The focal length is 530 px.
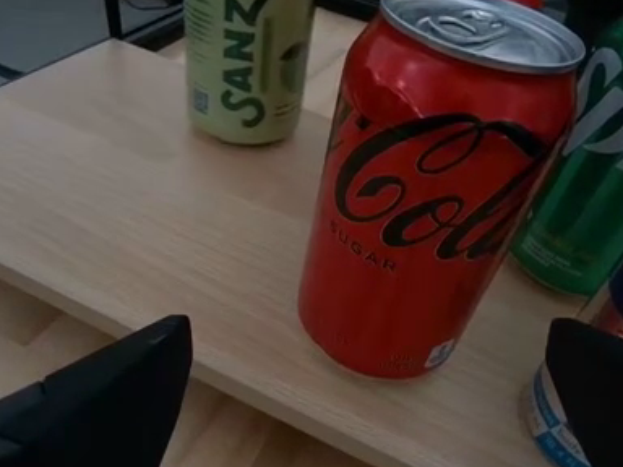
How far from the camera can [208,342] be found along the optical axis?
0.20 m

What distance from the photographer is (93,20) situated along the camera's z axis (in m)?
2.46

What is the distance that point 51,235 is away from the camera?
0.755 feet

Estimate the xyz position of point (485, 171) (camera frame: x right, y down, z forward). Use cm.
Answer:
(4.3, -1.5, 12.9)

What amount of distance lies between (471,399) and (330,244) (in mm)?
86

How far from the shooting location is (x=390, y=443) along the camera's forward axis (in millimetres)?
179

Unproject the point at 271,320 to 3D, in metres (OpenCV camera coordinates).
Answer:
(-0.016, 0.035, 0.213)

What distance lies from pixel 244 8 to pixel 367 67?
5.36 inches

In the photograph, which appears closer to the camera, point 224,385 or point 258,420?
point 224,385

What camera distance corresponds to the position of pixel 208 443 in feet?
0.70

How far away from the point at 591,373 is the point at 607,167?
0.458 ft

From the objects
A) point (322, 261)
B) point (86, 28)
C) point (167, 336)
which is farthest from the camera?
point (86, 28)

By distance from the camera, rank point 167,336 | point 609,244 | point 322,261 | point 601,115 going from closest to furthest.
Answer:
point 167,336
point 322,261
point 601,115
point 609,244

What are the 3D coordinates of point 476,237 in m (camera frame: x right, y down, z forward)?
(0.045, 0.001, 0.143)

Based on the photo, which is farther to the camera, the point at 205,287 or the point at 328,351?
the point at 205,287

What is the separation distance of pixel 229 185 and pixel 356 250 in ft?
0.44

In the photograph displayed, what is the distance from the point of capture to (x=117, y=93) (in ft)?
1.07

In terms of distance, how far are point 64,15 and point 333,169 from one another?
8.981ft

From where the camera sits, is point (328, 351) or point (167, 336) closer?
point (167, 336)

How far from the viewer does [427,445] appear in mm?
180

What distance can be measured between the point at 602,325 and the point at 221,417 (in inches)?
6.04

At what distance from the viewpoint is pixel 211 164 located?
0.943 ft

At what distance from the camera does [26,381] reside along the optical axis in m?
0.22
